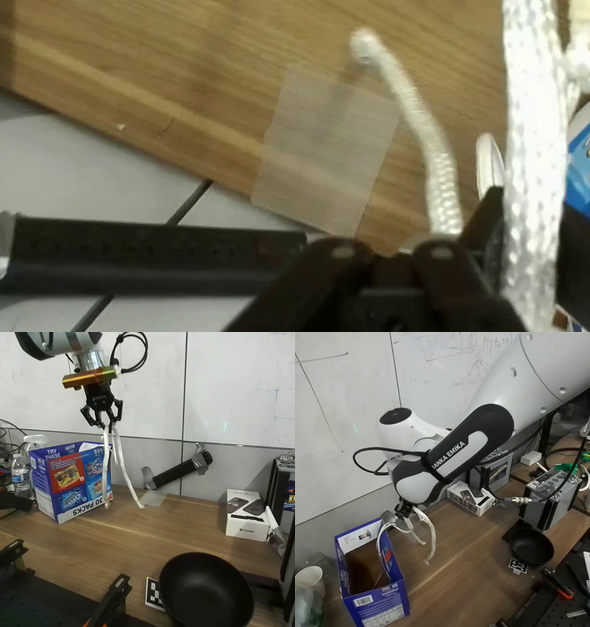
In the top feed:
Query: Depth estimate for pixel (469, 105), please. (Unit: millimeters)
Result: 459 mm.
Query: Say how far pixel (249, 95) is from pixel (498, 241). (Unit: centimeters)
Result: 38.2 cm.
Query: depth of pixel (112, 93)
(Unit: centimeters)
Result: 54.8 cm.
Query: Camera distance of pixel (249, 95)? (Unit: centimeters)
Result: 51.1 cm.
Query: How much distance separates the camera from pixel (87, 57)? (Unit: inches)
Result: 21.2 in.
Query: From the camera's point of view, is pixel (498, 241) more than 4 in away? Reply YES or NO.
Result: YES.
